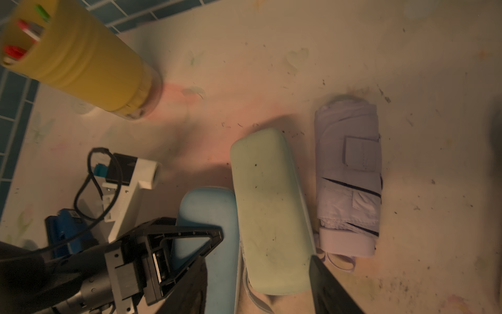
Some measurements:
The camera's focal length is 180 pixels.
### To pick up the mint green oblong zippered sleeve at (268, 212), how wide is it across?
about 7.8 cm

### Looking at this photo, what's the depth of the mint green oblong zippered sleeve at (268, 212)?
about 19.7 cm

